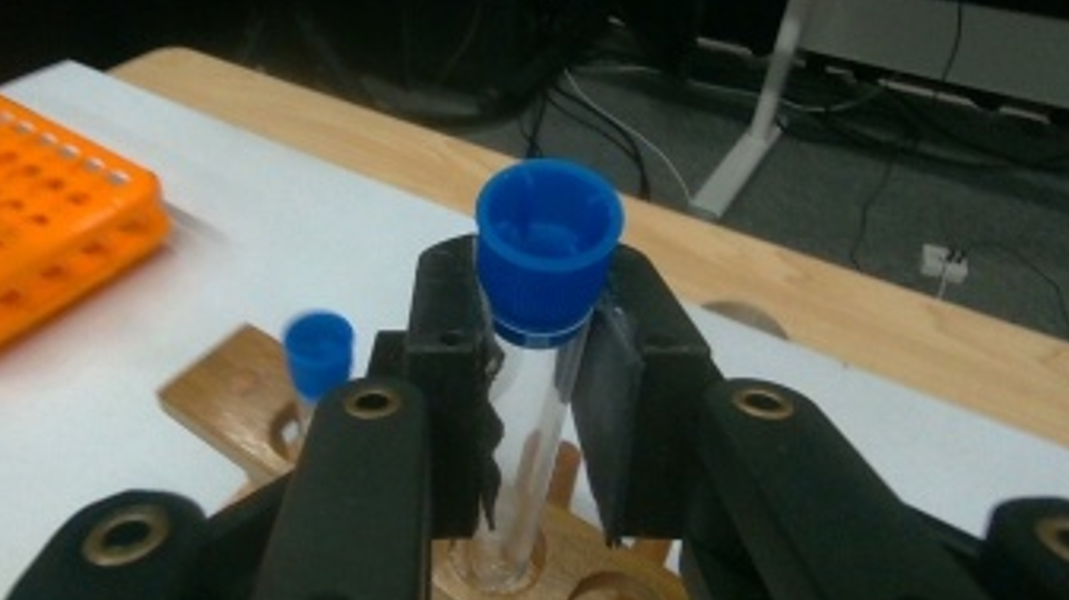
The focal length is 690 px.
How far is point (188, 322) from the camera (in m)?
0.34
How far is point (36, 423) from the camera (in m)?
0.29
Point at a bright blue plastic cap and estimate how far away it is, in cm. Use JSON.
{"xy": [550, 211], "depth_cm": 7.0}
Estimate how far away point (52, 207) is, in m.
0.33
